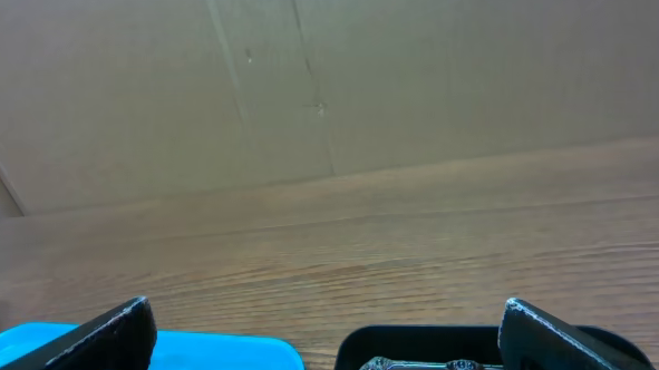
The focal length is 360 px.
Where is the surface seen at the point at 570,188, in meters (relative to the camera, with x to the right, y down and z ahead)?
(0.304, 0.005, 0.456)

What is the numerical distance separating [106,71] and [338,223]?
1.777ft

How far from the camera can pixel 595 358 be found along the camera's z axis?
6.3cm

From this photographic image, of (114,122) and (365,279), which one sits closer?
(365,279)

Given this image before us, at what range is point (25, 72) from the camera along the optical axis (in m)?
0.720

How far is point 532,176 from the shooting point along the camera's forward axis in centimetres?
50.6

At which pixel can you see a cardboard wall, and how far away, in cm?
(307,76), 60.3 cm

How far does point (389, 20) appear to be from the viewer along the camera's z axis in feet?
1.772

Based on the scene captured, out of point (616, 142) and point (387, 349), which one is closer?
point (387, 349)

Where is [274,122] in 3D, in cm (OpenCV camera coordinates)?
(-9.9, -11.3, 65.0)

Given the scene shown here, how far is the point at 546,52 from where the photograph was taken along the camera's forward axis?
0.516m

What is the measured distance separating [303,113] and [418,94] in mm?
196

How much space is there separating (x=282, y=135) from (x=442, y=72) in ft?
0.952

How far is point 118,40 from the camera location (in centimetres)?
64.5

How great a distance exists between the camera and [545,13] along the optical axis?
49.5 centimetres

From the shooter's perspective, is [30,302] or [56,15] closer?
[30,302]

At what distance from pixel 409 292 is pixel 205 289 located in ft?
0.809

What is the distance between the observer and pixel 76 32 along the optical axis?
0.657 metres
